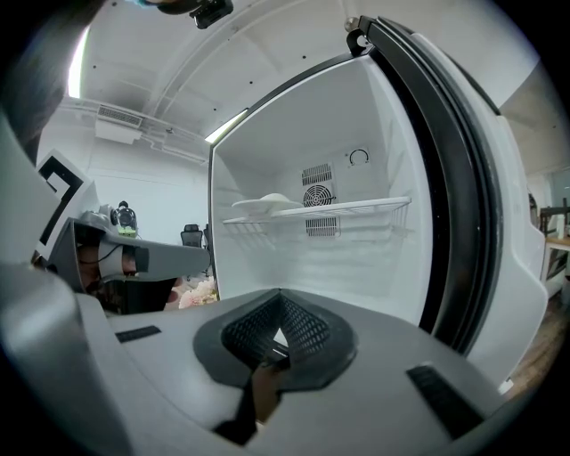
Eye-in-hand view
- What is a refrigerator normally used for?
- It is used to keep food and drinks cold so they stay fresh.
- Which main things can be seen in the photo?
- Open fridge, shelf, white dish, fan vent, grey gripper, ceiling lights
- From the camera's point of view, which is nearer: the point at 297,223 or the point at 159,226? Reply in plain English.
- The point at 297,223, by the look of it.
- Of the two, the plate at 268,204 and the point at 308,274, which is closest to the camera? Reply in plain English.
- It looks like the plate at 268,204 is nearer.
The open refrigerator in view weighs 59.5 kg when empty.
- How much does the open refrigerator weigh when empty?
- 59.5 kg
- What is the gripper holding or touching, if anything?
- The gripper does not appear to be holding anything.
